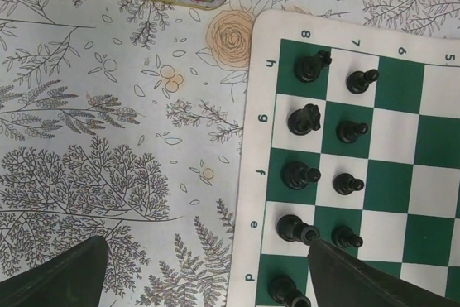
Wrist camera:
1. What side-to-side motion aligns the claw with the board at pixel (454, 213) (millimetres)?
Best guess: 185 mm to the right.
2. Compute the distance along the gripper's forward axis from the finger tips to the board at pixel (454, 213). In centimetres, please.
8.4 cm ahead.
